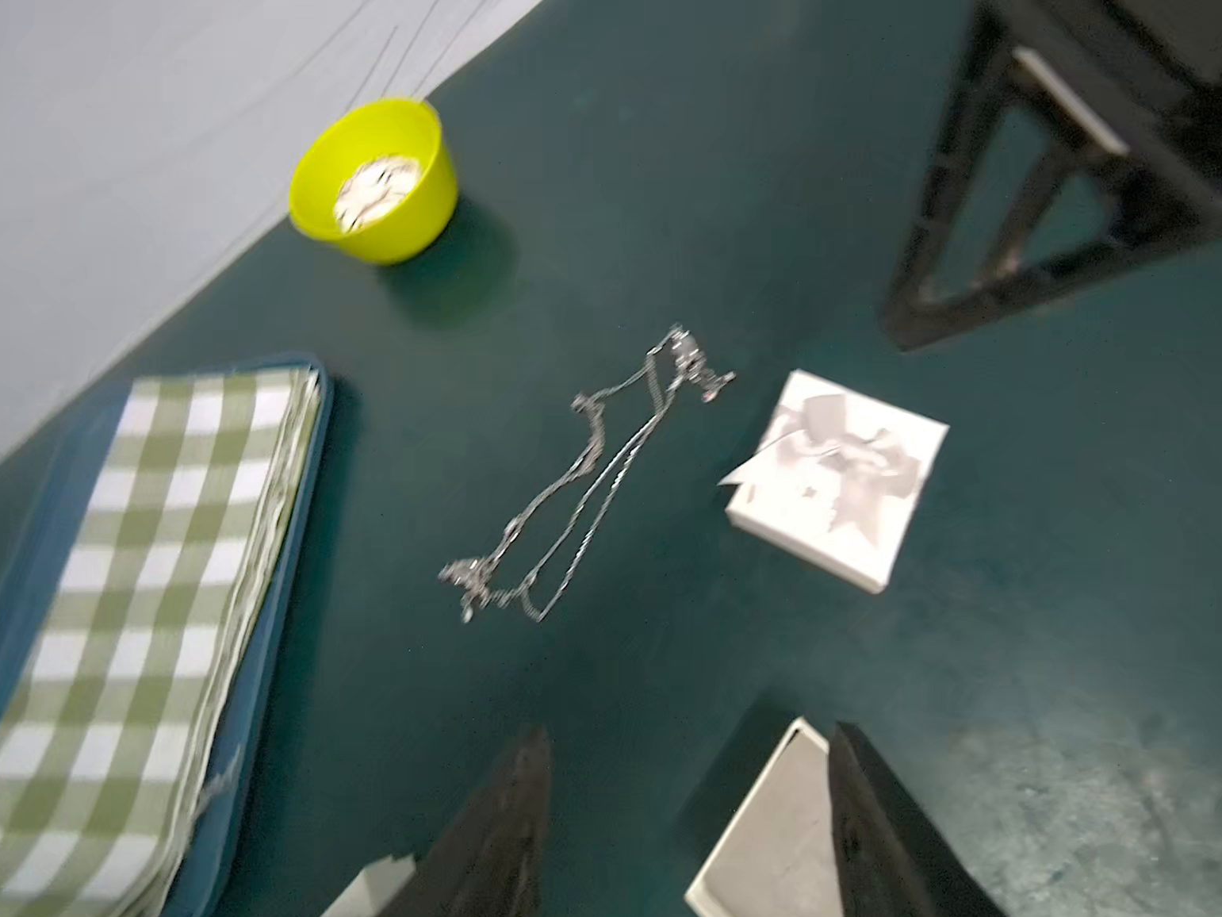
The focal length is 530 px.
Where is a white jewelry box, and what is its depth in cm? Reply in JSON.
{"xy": [834, 473], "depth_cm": 24.4}
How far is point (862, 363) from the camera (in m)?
0.288
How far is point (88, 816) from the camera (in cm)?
28.1
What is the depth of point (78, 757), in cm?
29.5
